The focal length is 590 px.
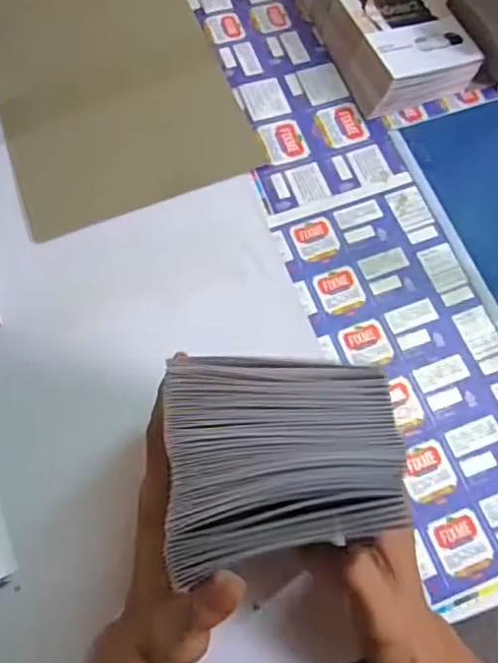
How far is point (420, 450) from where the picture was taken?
43.4 centimetres

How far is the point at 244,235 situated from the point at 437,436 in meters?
0.21

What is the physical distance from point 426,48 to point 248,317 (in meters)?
0.28

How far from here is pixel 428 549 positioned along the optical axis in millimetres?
415

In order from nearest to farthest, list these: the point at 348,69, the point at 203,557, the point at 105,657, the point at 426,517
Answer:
the point at 203,557 < the point at 105,657 < the point at 426,517 < the point at 348,69

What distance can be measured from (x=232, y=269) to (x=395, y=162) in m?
0.18

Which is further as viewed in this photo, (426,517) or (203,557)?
(426,517)

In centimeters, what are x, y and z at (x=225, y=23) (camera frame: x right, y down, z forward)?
(-2.2, -30.3, 54.9)

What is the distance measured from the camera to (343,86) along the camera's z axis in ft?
1.76

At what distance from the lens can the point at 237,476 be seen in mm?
260

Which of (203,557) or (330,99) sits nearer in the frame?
(203,557)

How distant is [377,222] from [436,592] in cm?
27.1

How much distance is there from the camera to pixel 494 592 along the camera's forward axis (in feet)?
1.33

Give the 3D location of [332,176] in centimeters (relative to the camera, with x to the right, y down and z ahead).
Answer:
(7.3, -13.5, 50.4)

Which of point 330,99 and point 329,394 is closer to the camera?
point 329,394

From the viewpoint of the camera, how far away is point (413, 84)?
1.637 feet

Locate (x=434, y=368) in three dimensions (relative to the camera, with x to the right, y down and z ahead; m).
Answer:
(0.139, 0.026, 0.453)

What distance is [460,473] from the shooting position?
42.9cm

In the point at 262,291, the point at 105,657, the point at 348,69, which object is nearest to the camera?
the point at 105,657

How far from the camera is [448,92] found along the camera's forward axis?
529mm

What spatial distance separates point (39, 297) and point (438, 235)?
0.33 m

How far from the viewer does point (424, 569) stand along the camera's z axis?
411 mm

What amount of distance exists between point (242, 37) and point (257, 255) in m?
0.23
